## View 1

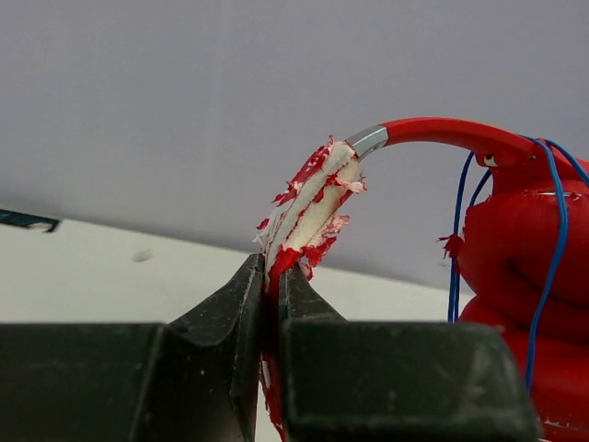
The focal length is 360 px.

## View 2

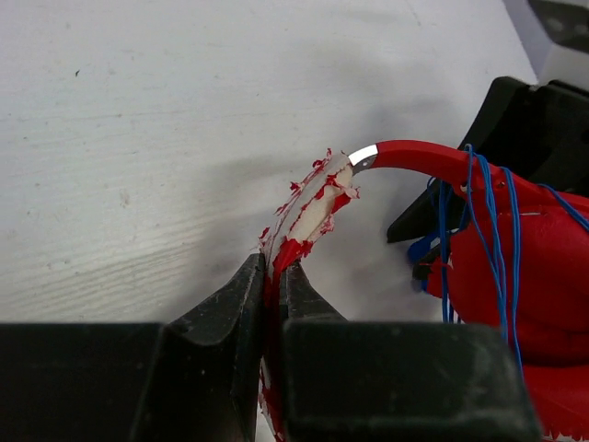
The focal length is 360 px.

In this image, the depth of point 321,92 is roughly 25.5 cm.
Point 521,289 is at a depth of 16.4 cm.
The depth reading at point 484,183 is 16.1 cm.
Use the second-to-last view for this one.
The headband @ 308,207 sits 12.4 cm from the camera.
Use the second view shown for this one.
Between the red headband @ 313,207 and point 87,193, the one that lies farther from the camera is point 87,193.
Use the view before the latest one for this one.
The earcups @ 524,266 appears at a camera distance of 15.3 cm.
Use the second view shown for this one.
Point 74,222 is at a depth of 15.0 cm.
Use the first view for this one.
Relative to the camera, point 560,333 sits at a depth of 15.5 cm.
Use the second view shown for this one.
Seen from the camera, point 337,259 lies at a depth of 22.4 cm.
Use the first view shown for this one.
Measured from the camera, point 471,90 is 43.9 cm away.
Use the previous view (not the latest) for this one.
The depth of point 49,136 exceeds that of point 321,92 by 6.9 cm.
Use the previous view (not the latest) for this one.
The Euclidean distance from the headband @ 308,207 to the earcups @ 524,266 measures 10.2 cm.
